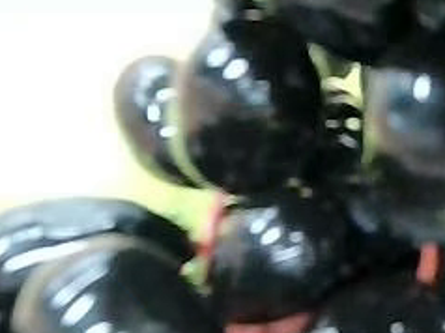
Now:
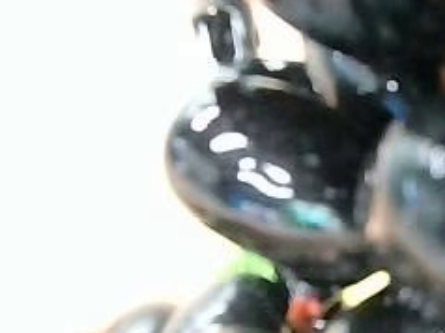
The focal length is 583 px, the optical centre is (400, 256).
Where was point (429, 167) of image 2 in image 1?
moved
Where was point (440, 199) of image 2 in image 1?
moved
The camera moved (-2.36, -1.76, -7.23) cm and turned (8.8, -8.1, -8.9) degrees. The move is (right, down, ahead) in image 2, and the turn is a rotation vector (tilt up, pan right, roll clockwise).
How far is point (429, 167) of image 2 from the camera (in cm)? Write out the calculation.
Same point in image 1: it moved, so can't triangulate
Depth ~ 6.6 cm
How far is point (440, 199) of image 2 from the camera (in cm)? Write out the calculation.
Same point in image 1: it moved, so can't triangulate
Depth ~ 6.5 cm
